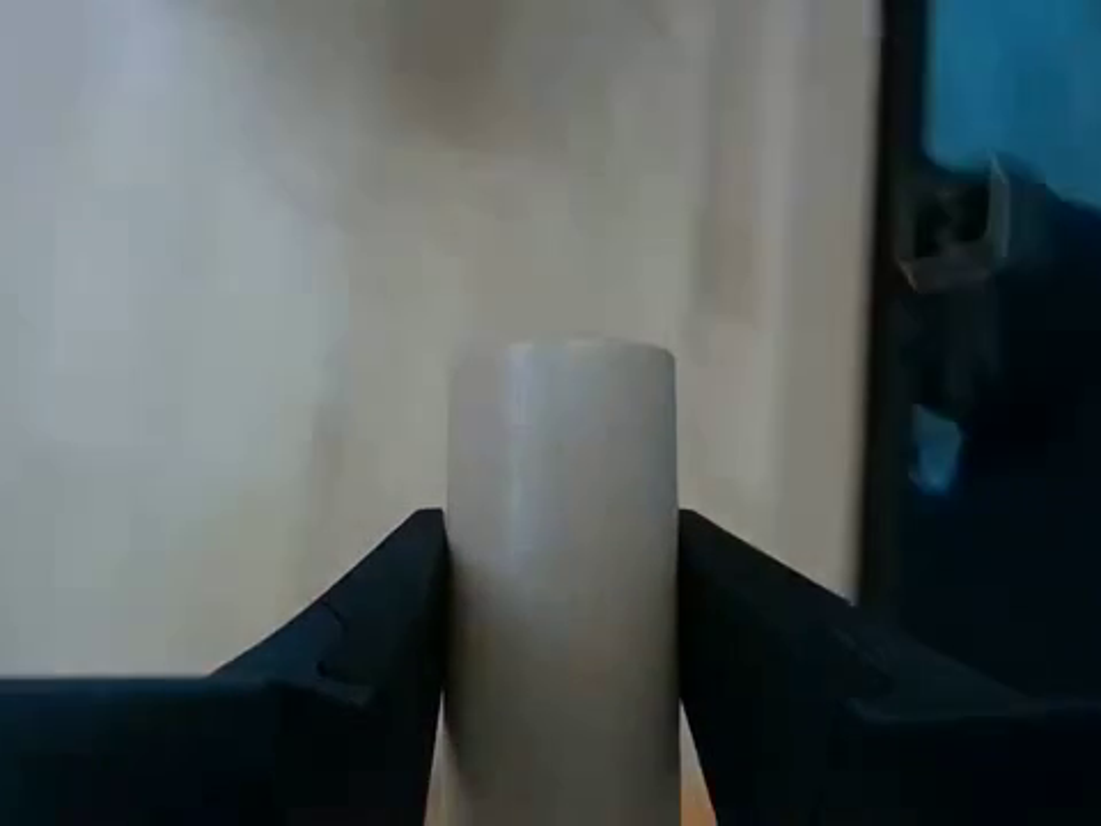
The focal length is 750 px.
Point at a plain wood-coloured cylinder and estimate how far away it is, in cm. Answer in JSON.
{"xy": [563, 421], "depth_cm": 8.7}
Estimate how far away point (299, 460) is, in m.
0.255
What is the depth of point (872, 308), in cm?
33.7
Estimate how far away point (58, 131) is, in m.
0.245
